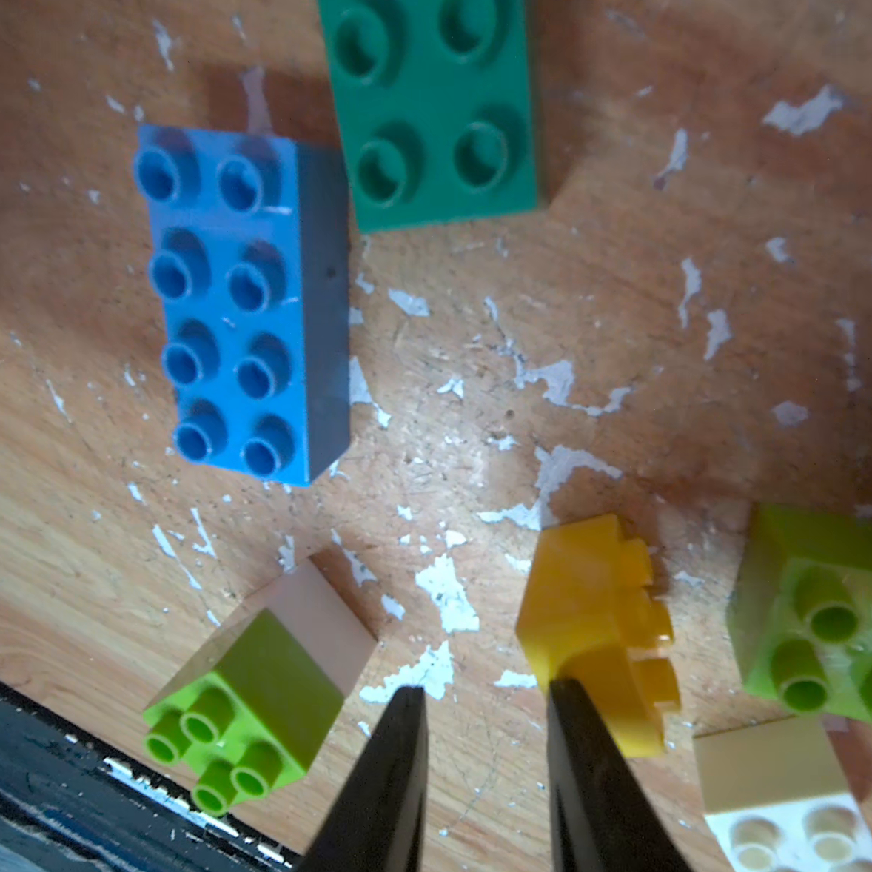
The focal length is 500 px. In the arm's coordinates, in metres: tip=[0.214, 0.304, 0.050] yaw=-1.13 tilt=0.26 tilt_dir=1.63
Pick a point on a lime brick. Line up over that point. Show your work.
Lime brick: at (852, 616)
Where the gripper would land: (524, 583)
Gap right in the image ≈ 0.064 m
Gap up in the image ≈ 0.018 m, after correcting for the viewing angle (in raw pixels, the point is below the landing spot)
Image right, in the arm's axes = (cos(yaw), sin(yaw)) = (cos(-1.13), sin(-1.13)) = (0.427, -0.904)
Image up, in the arm's axes = (-sin(yaw), cos(yaw)) = (0.904, 0.427)
Move = gap right × image right + gap up × image up = 0.064 × (0.427, -0.904) + 0.018 × (0.904, 0.427) = (0.044, -0.050) m
Target = tip + move = (0.214, 0.304) + (0.044, -0.050) = (0.258, 0.254) m
Distance to move = √(0.044² + (-0.050)²) = 0.067 m
Already lined up (within 0.02 m)? 0.067 ≥ 0.02, so no
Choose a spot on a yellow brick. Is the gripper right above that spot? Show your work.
Yellow brick: at (599, 610)
Where the gripper would land: (524, 583)
Gap right in the image ≈ 0.019 m
Gap up in the image ≈ 0.021 m, after correcting for the viewing angle (in raw pixels, the point is below the landing spot)
Image right, in the arm's axes = (cos(yaw), sin(yaw)) = (cos(-1.13), sin(-1.13)) = (0.427, -0.904)
Image up, in the arm's axes = (-sin(yaw), cos(yaw)) = (0.904, 0.427)
Move = gap right × image right + gap up × image up = 0.019 × (0.427, -0.904) + 0.021 × (0.904, 0.427) = (0.027, -0.008) m
Target = tip + move = (0.214, 0.304) + (0.027, -0.008) = (0.241, 0.296) m
Distance to move = √(0.027² + (-0.008)²) = 0.028 m
Lined up (within 0.02 m)? 0.028 ≥ 0.02, so no
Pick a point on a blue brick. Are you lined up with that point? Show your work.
Blue brick: at (243, 303)
Where the gripper would land: (524, 583)
Gap right in the image ≈ -0.053 m
Gap up in the image ≈ 0.067 m
Image right, in the arm's axes = (cos(yaw), sin(yaw)) = (cos(-1.13), sin(-1.13)) = (0.427, -0.904)
Image up, in the arm's axes = (-sin(yaw), cos(yaw)) = (0.904, 0.427)
Move = gap right × image right + gap up × image up = -0.053 × (0.427, -0.904) + 0.067 × (0.904, 0.427) = (0.038, 0.077) m
Target = tip + move = (0.214, 0.304) + (0.038, 0.077) = (0.252, 0.381) m
Distance to move = √(0.038² + 0.077²) = 0.086 m
Lined up (within 0.02 m)? 0.086 ≥ 0.02, so no
